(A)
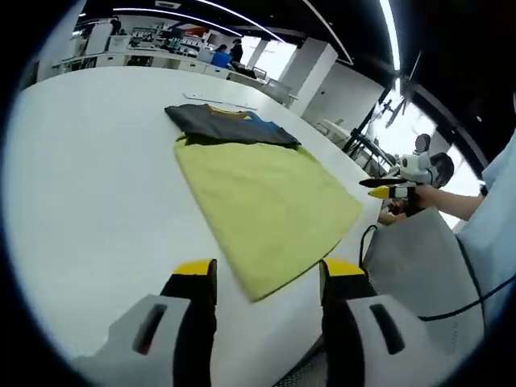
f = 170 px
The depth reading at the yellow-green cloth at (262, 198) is 233 mm.
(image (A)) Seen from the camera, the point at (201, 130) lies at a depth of 266 mm.
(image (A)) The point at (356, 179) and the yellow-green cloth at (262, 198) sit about 474 mm from each other.
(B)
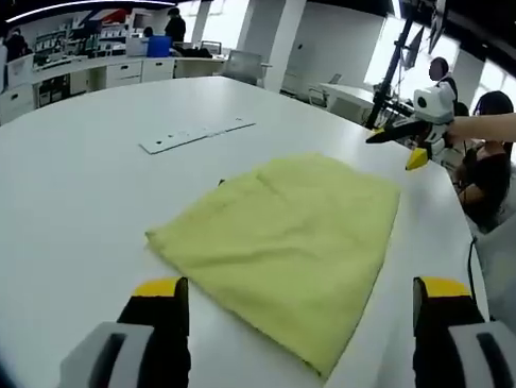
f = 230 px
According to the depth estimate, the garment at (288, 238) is 240 mm from the camera.
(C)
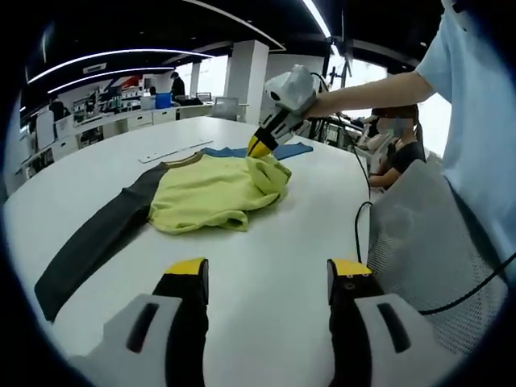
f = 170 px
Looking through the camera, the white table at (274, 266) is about 200 mm away.
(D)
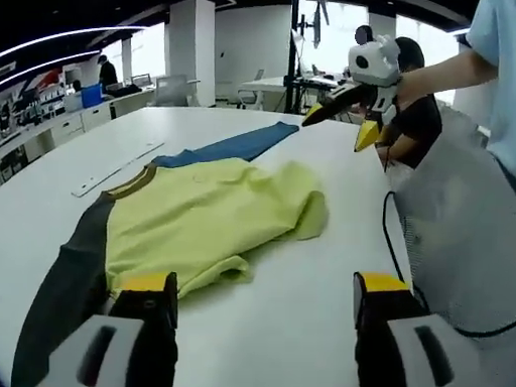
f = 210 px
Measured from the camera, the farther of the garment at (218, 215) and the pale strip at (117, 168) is the pale strip.
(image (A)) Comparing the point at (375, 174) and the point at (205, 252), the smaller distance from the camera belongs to the point at (205, 252).
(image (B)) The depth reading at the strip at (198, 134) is 421 mm.
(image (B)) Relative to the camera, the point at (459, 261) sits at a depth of 233 mm.
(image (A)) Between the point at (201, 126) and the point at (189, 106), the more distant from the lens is the point at (189, 106).
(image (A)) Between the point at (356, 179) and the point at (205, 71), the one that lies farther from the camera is the point at (205, 71).
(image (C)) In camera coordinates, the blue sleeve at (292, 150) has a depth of 627 mm.
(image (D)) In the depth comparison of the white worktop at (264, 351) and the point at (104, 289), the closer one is the white worktop at (264, 351).
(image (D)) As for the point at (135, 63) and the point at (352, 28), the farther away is the point at (135, 63).
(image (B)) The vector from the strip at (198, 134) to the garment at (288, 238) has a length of 288 mm.
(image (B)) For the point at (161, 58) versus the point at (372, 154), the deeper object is the point at (161, 58).
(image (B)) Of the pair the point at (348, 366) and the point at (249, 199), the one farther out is the point at (249, 199).
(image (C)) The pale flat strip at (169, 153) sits 469 mm from the camera.
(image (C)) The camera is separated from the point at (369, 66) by 3133 mm.
